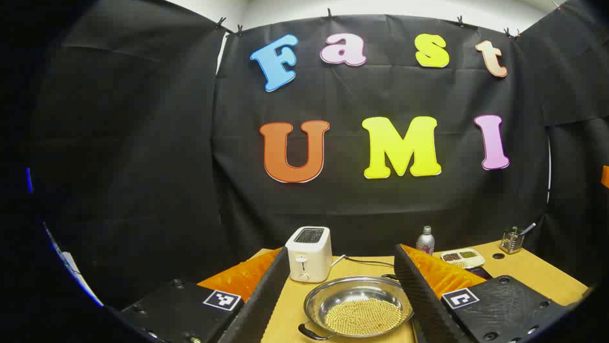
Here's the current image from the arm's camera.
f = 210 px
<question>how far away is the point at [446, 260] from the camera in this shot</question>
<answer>Maybe 55.0 centimeters.</answer>
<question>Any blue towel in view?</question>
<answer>Nope</answer>
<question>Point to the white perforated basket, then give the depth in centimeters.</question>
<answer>I can't tell, because I don't see any white perforated basket.</answer>
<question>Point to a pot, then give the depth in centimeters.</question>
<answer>[359, 315], 40.5 centimeters</answer>
